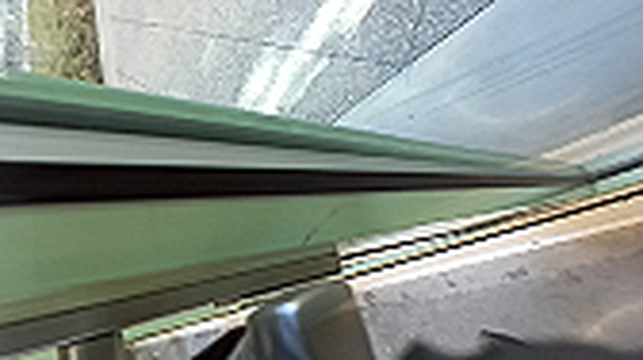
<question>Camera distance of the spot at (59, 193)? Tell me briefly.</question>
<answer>Roughly 0.112 metres.</answer>
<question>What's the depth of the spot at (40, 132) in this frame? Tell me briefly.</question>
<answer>Depth: 0.117 metres.</answer>
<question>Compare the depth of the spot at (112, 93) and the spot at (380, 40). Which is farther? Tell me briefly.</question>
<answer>the spot at (380, 40)</answer>
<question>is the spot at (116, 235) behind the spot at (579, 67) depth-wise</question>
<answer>no</answer>
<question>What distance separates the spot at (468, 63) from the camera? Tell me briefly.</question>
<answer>Somewhere near 1.043 metres.</answer>
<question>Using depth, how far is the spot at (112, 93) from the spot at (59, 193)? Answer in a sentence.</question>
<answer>That's roughly 0.047 metres.</answer>
